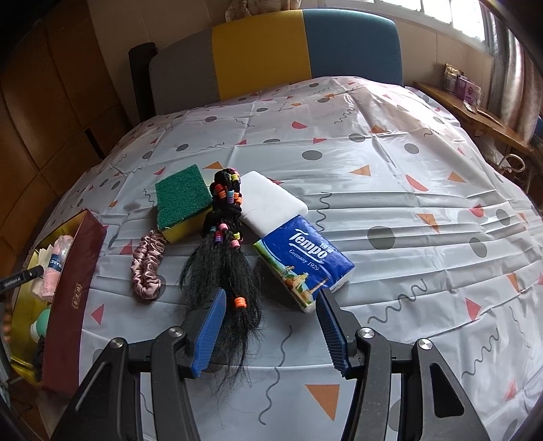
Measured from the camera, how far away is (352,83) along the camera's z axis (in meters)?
0.403

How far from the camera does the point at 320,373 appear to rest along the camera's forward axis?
129 mm

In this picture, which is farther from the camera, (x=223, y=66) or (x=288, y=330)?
(x=223, y=66)

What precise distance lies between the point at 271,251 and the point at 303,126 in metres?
0.304

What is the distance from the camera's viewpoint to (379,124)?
310 mm

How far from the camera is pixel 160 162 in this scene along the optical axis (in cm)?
37.6

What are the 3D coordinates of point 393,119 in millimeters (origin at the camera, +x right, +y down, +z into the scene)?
(236, -225, 300)

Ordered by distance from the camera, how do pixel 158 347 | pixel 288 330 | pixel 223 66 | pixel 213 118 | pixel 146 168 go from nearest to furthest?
pixel 158 347
pixel 288 330
pixel 146 168
pixel 213 118
pixel 223 66

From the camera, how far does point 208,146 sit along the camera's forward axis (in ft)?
1.280

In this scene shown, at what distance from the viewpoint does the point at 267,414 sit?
113mm

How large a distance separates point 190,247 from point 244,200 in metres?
0.079

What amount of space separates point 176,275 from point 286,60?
2.647 ft

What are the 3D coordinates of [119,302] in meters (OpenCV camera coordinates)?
(-0.172, 0.074, 0.184)

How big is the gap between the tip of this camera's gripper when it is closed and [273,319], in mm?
46

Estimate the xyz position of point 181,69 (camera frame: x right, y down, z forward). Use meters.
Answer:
(-0.391, -0.736, 0.630)

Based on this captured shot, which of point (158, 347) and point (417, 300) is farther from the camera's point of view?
point (417, 300)

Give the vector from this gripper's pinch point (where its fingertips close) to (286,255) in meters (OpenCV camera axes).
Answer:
(0.012, -0.021, 0.038)

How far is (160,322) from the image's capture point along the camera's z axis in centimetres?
16.8

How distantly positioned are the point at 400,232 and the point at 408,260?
0.034 metres

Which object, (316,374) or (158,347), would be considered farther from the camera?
(316,374)

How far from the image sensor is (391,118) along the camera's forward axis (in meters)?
0.302

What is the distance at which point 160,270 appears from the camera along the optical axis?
205 millimetres

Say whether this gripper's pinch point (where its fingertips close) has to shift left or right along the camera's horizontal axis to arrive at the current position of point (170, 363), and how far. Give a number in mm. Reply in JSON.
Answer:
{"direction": "left", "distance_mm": 36}

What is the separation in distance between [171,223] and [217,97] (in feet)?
2.536

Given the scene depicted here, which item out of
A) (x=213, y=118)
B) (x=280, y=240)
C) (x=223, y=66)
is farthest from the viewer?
(x=223, y=66)

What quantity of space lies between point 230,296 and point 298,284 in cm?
5.2

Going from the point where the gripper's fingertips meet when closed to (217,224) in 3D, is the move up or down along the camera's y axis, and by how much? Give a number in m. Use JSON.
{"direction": "up", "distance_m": 0.049}
